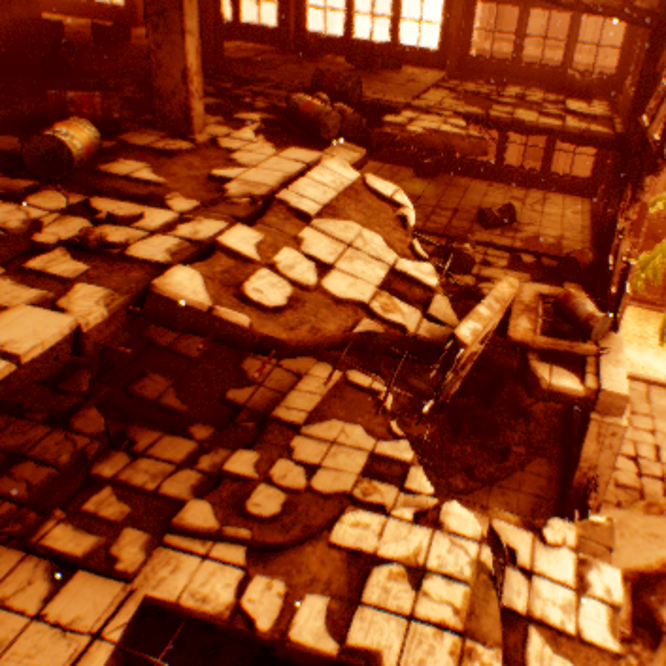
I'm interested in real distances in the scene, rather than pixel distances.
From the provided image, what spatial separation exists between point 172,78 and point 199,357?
4370 millimetres

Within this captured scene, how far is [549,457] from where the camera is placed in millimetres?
12180

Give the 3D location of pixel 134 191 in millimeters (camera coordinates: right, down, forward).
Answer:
(-2279, -1712, 7427)

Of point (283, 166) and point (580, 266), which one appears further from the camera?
point (580, 266)

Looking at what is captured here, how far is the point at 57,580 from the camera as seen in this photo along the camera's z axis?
6.78 metres

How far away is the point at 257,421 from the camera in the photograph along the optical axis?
9.54 metres

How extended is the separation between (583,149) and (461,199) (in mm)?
16258

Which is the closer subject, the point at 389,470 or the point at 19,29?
the point at 389,470

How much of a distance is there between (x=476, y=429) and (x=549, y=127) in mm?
6543

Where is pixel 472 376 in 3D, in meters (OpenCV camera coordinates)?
(3.10, 0.91, 12.98)

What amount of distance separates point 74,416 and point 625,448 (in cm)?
1928

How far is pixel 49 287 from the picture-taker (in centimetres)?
552

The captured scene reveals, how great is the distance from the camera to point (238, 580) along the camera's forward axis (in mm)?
6707

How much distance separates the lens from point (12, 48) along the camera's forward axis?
14.5 meters

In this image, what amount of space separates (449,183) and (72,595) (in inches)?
549

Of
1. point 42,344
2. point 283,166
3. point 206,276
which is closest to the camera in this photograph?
point 42,344

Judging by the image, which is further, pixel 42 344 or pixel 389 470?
pixel 389 470

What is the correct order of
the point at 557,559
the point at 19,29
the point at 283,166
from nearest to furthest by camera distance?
the point at 557,559 < the point at 283,166 < the point at 19,29

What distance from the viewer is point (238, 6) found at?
17.9m

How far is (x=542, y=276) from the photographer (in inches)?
501

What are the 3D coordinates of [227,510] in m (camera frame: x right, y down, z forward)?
(-1.15, 2.02, 7.56)

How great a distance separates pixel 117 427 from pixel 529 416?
26.6 feet

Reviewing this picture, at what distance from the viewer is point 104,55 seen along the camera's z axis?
573 inches
